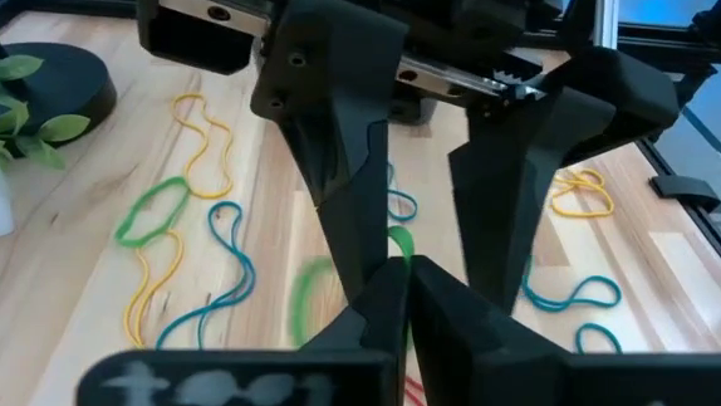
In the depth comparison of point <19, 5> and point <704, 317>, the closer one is point <704, 317>.
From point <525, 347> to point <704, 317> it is 0.34m.
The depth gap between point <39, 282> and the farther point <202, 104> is 0.15m.
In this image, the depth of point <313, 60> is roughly 0.11m.
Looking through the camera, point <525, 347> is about 0.06m away.
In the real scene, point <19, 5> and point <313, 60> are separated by 0.60m, point to point.
